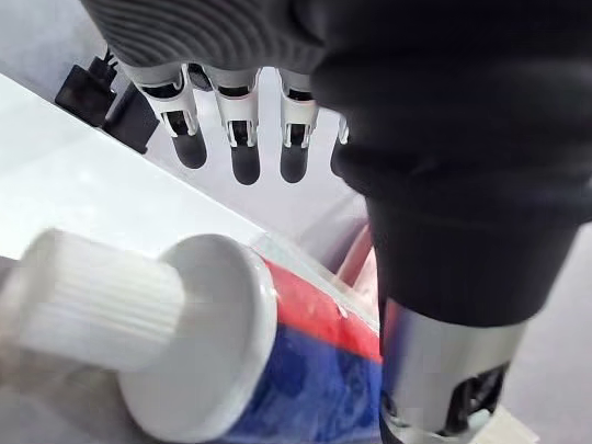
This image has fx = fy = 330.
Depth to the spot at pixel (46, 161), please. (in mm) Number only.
300
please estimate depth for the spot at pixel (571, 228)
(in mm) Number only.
49
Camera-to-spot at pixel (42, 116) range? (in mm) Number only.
294
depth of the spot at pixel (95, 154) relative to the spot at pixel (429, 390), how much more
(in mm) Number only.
257
